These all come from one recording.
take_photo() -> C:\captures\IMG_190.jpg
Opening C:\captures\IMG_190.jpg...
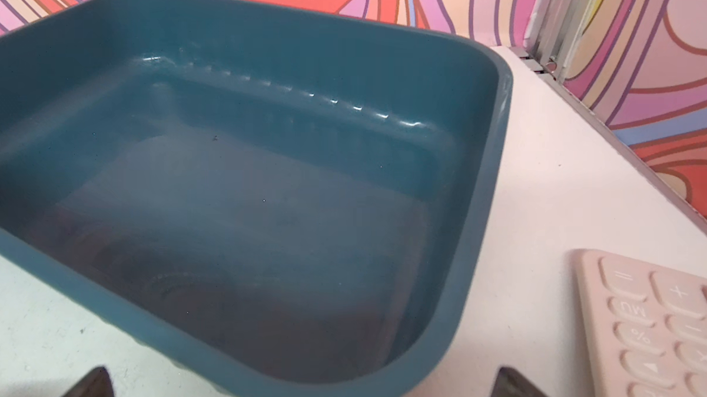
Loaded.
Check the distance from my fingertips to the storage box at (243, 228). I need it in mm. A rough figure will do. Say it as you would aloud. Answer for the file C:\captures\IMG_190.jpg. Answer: One hundred fifty-five millimetres
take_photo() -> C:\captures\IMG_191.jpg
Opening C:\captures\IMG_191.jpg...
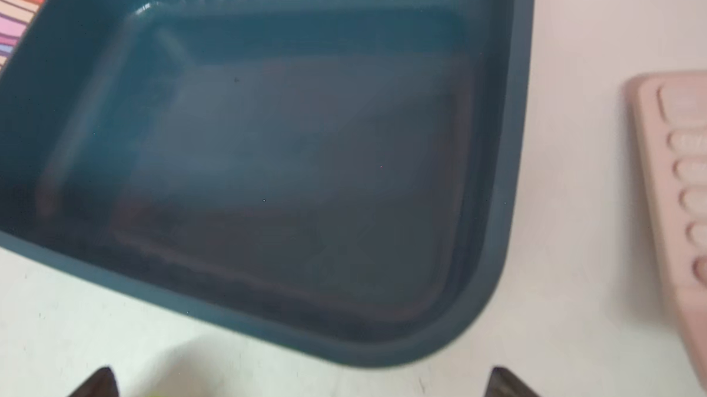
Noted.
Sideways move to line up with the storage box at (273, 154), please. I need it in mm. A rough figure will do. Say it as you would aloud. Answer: Left: twenty millimetres
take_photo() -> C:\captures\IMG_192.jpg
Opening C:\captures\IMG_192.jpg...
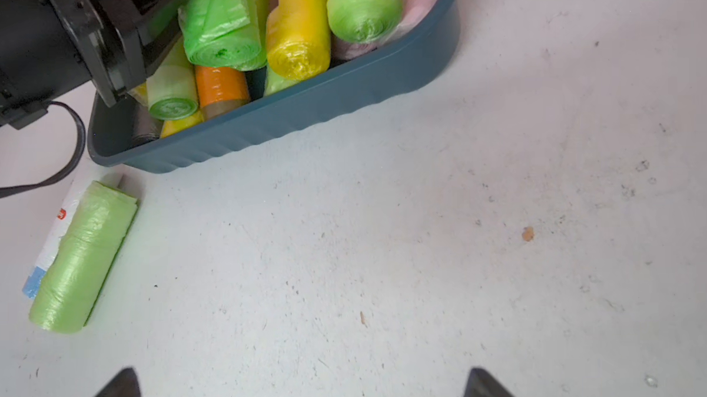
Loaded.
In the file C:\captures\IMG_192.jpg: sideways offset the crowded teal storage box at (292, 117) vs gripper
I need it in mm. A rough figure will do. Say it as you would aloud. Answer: Left: eight millimetres
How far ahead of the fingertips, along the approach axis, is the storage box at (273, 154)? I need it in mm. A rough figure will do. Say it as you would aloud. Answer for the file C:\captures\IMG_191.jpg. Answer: One hundred eighty-three millimetres
